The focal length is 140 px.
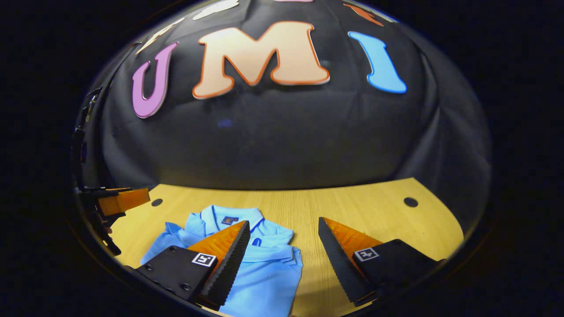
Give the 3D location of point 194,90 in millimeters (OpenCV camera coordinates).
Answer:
(-235, -218, 274)

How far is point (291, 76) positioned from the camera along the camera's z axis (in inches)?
10.92

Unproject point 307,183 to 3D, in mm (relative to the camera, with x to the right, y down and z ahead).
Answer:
(72, 71, 404)

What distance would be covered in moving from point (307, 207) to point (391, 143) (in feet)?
1.136

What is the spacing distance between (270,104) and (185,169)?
358 mm

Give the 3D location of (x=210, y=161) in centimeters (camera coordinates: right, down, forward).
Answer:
(-21.0, -0.1, 37.3)

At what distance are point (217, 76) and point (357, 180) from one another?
531 millimetres

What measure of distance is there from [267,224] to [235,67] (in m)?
0.435

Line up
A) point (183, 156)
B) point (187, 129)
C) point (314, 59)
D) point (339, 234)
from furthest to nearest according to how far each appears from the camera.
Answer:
point (183, 156) → point (187, 129) → point (314, 59) → point (339, 234)

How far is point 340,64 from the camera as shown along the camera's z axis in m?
0.261

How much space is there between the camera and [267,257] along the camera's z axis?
0.189 meters

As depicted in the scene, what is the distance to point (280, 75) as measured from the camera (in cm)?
27.6

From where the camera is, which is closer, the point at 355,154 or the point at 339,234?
the point at 339,234

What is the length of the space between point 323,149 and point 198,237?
1.250 feet

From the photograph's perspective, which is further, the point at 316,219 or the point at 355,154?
the point at 355,154

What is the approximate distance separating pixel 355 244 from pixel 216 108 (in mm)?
389

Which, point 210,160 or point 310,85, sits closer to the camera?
point 310,85

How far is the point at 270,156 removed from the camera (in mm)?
364

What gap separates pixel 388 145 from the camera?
1.155 ft

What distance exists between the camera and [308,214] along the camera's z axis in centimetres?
30.3

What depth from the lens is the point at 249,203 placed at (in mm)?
364

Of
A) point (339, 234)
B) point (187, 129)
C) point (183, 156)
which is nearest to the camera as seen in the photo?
point (339, 234)

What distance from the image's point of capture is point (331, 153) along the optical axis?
36.1 cm
